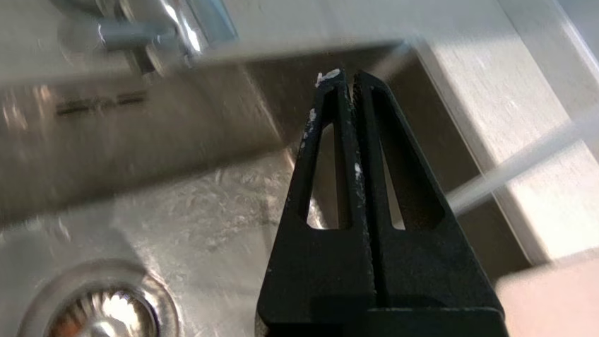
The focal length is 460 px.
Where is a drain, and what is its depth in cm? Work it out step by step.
Location: (104, 308)
Edge pixels: (32, 305), (174, 305)
Size in the image = 174 - 32 = 142 px
Actual size ~ 10.7 cm
Depth = focal length * actual size / size in the image = 460 * 10.7 / 142 = 34.7 cm
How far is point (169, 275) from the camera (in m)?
0.406
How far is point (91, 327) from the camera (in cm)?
35.7
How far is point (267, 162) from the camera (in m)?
0.516
